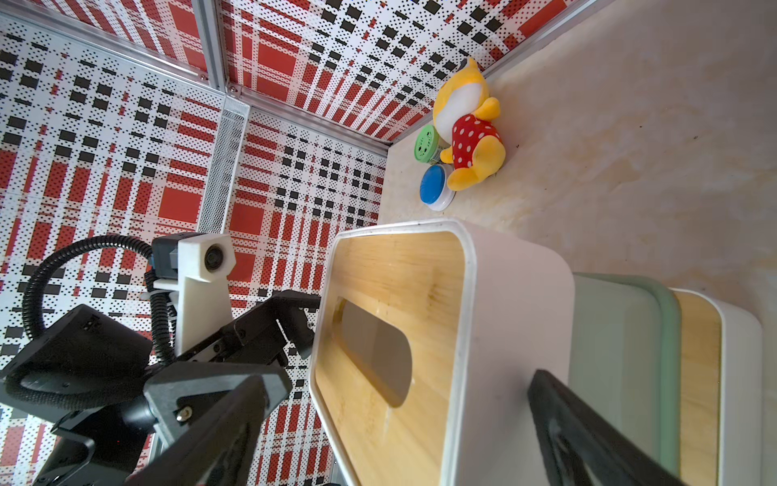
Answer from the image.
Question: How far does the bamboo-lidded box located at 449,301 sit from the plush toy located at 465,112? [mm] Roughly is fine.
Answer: Approx. 396 millimeters.

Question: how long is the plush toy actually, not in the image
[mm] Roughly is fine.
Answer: Approx. 166 millimeters.

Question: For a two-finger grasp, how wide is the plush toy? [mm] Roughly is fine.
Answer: Approx. 101 millimeters.

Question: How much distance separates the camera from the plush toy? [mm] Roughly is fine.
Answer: Approx. 423 millimeters.

